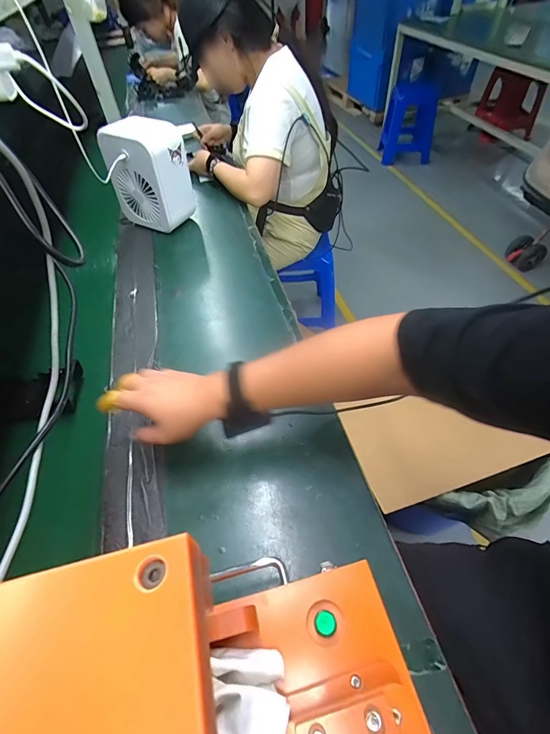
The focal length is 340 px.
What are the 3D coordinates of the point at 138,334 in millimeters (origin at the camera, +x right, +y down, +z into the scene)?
(-258, -61, 649)

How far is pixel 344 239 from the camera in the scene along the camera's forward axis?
1.609 meters

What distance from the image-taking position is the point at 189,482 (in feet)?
1.539

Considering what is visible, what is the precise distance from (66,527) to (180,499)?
269mm

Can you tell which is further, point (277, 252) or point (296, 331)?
point (277, 252)

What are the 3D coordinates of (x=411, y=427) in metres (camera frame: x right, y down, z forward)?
(0.285, 0.127, 0.717)

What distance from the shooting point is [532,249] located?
2.076 m

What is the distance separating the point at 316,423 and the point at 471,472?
1.332ft

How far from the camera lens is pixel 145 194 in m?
0.833

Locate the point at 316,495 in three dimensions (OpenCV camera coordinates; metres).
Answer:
(0.054, 0.168, 0.450)

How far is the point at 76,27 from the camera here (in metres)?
1.012

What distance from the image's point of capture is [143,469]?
0.474 metres

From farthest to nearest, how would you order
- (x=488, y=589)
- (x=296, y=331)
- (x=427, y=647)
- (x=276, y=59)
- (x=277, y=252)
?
(x=277, y=252) > (x=276, y=59) > (x=296, y=331) > (x=488, y=589) > (x=427, y=647)

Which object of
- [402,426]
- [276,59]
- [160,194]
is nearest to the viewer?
[402,426]

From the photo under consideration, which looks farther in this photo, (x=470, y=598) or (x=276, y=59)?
(x=276, y=59)

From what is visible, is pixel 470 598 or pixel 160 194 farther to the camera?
pixel 160 194

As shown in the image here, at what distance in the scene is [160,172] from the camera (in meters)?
0.784

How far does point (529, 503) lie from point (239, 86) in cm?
135.3

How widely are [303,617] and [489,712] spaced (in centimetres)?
31.9

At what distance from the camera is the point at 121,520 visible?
43.5 cm

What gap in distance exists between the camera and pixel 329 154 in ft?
3.570

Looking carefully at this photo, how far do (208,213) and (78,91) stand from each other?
0.799 m

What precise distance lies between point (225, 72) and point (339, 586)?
1308 millimetres
